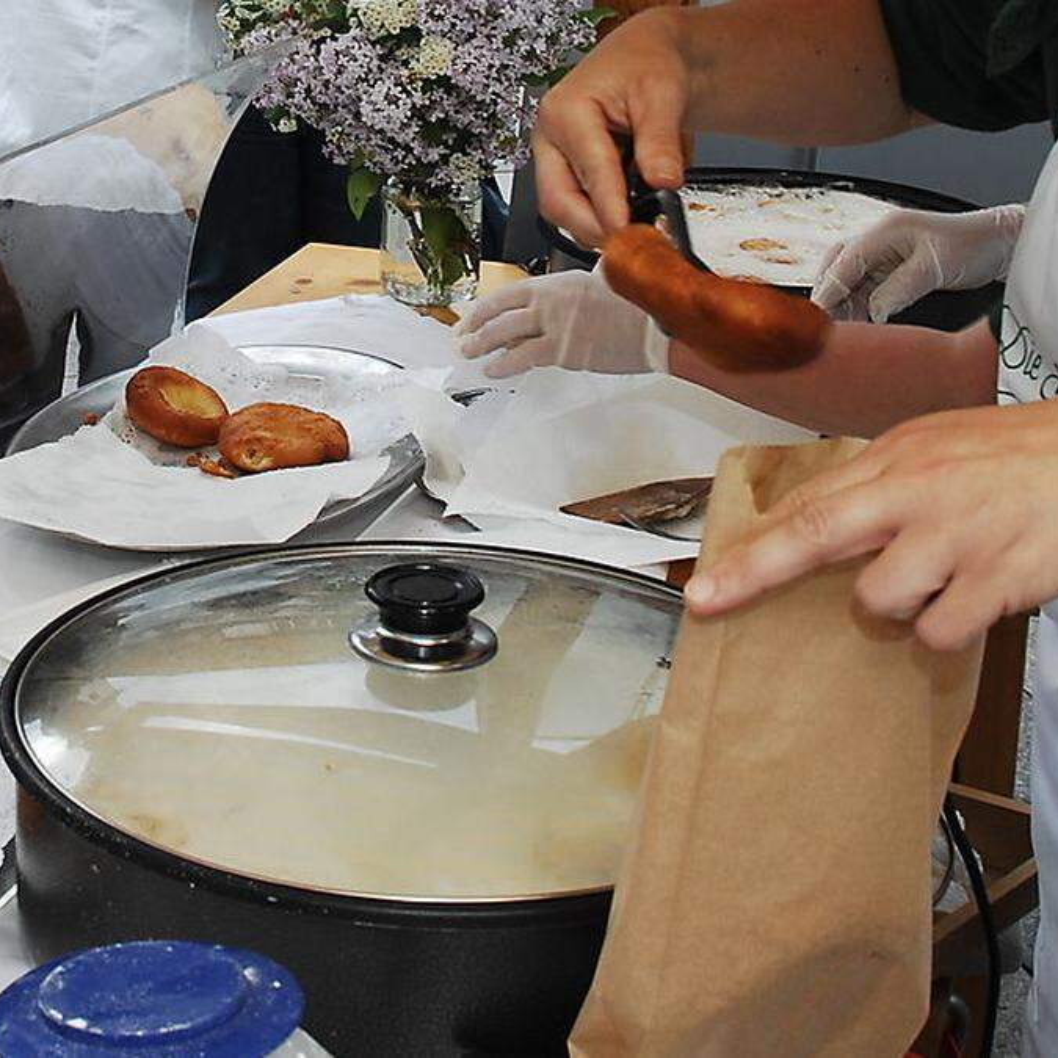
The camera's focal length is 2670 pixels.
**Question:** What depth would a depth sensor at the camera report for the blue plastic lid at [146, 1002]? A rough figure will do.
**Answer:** 104 cm

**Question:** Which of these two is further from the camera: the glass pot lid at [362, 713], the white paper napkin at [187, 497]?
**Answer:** The white paper napkin

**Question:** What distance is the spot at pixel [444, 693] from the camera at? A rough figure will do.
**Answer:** 137 cm

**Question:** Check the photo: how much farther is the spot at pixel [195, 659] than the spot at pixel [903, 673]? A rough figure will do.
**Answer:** 22 cm

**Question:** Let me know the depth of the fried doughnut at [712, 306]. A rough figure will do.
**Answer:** 130 cm

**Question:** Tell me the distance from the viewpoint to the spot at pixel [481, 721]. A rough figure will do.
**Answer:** 135 cm

